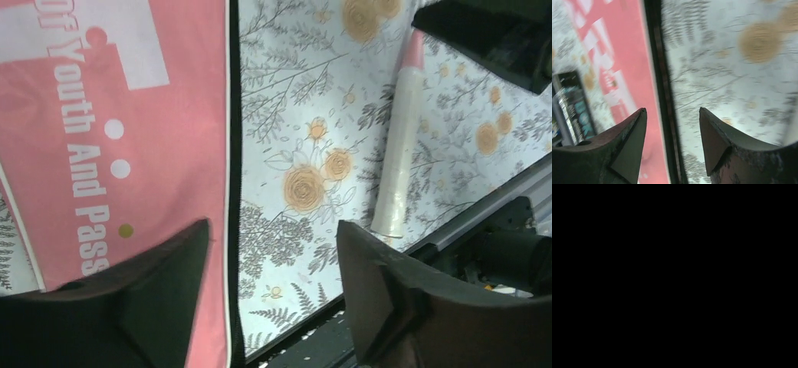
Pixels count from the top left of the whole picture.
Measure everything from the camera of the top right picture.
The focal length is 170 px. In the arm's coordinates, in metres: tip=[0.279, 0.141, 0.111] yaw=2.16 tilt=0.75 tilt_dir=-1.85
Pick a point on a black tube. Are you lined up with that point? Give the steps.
Black tube: pixel (572, 101)
Spot straight below the gripper: (714, 82)
Offset right in the picture: about -0.313 m
Offset up in the picture: about -0.080 m
Picture right, in the arm's axes = (cos(yaw), sin(yaw)) = (cos(2.16), sin(2.16)) = (-0.556, 0.831)
Picture up, in the arm's axes = (-sin(yaw), cos(yaw)) = (-0.831, -0.556)
Move = offset right * picture right + offset up * picture up = -0.313 * (-0.556, 0.831) + (-0.080) * (-0.831, -0.556) = (0.241, -0.216) m
Goal = tip + move = (0.279, 0.141) + (0.241, -0.216) = (0.520, -0.075) m
Length of the move = sqrt(0.241^2 + (-0.216)^2) = 0.324 m
Lined up (within 0.02 m)? 0.324 >= 0.02, so no
